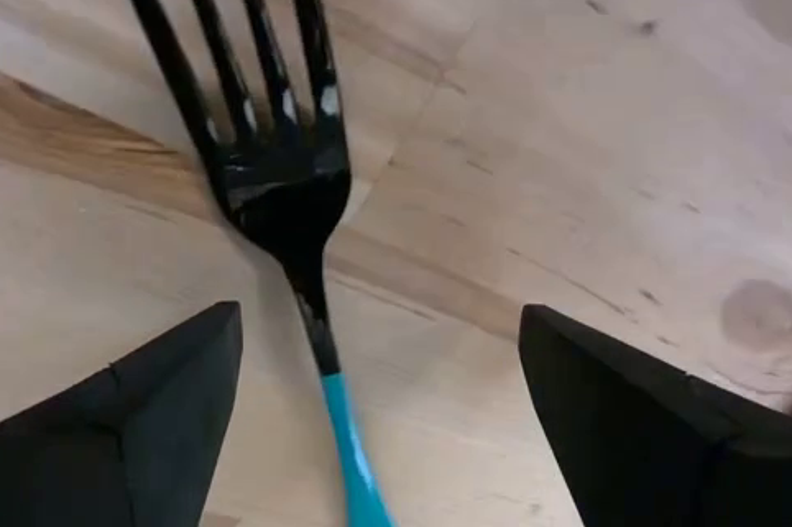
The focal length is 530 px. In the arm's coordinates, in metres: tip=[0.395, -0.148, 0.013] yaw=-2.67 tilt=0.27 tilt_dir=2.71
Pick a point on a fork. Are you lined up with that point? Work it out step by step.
Fork: at (275, 166)
Where the gripper would land: (377, 302)
Error right in the picture ~ -0.020 m
Error up in the picture ~ 0.035 m
Picture right, in the arm's axes = (cos(yaw), sin(yaw)) = (cos(-2.67), sin(-2.67)) = (-0.891, -0.454)
Picture up, in the arm's axes = (-sin(yaw), cos(yaw)) = (0.454, -0.891)
Move = error right * picture right + error up * picture up = -0.020 * (-0.891, -0.454) + 0.035 * (0.454, -0.891) = (0.034, -0.022) m
Target = tip + move = (0.395, -0.148) + (0.034, -0.022) = (0.429, -0.170) m
Distance to move = sqrt(0.034**2 + (-0.022)**2) = 0.040 m
Lined up (within 0.02 m)? 0.040 >= 0.02, so no
